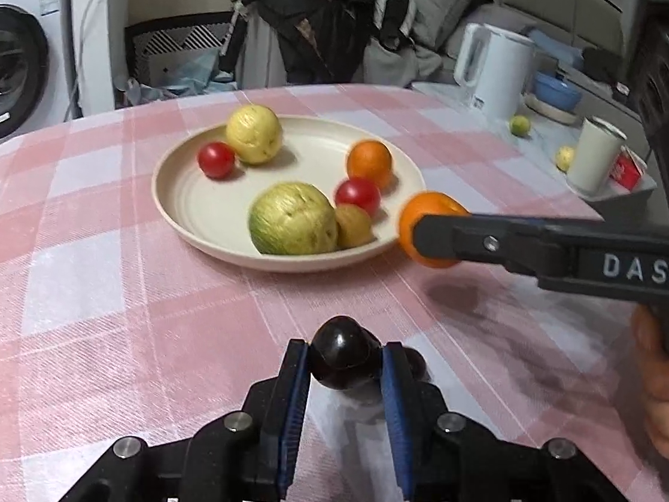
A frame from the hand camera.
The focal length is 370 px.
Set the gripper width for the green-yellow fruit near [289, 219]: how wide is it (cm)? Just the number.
5
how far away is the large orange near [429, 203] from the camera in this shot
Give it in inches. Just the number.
6
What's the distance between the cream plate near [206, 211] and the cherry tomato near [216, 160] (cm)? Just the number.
5
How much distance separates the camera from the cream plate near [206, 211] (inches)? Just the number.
10
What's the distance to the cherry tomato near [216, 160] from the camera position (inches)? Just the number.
10
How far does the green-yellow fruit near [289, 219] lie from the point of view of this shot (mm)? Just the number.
183
